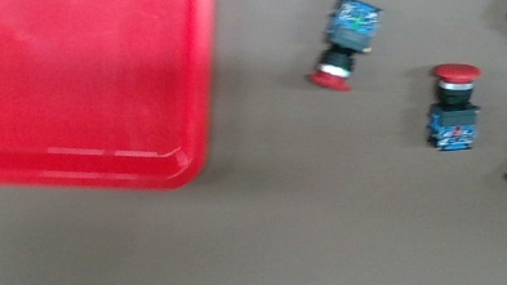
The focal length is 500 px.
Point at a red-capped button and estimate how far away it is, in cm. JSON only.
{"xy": [452, 72], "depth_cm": 45.0}
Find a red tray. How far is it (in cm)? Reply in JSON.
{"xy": [9, 14], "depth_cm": 43.4}
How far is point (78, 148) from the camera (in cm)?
47.5
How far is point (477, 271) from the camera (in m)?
0.544
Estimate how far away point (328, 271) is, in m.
0.531
